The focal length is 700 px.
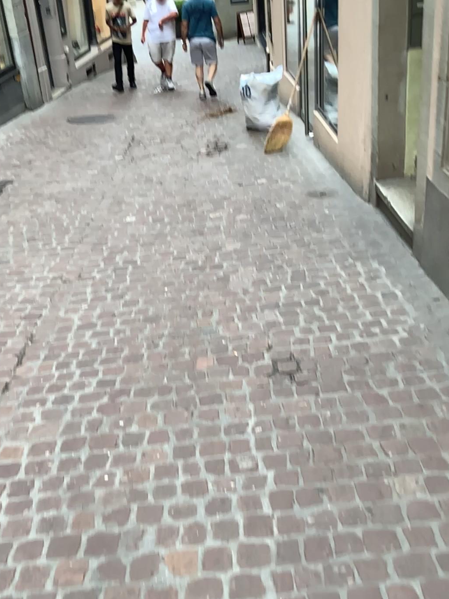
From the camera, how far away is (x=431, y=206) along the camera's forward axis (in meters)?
3.54

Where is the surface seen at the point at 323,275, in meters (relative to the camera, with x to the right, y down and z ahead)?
(0.54, -0.13, 3.82)

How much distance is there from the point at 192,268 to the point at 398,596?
253 cm

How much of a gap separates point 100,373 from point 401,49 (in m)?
2.91

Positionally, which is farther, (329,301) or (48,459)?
(329,301)

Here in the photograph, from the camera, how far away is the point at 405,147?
179 inches

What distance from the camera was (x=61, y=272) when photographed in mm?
4205

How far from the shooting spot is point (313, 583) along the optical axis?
1.90 m

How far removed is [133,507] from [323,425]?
753mm

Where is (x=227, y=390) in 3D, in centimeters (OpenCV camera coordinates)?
(2, 37, 286)

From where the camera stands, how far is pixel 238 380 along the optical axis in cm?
292

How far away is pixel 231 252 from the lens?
168 inches

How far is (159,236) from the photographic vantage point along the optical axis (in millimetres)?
4658

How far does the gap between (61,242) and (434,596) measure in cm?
352

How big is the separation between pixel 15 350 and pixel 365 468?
1.83 metres

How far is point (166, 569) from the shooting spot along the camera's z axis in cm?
200

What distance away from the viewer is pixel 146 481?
2.37 metres

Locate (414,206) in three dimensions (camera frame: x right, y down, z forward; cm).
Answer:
(109, -53, 395)

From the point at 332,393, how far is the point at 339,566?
35.7 inches
